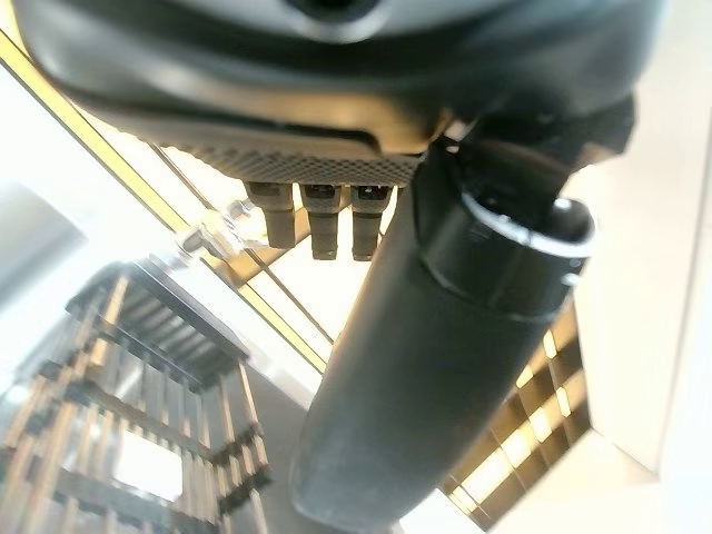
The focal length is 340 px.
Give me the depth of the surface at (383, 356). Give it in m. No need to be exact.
approximately 0.07 m
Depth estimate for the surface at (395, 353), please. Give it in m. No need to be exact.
approximately 0.06 m
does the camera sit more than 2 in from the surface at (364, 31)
nope
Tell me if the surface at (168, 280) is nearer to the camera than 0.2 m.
nope
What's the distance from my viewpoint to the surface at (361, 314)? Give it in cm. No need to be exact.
approximately 7 cm
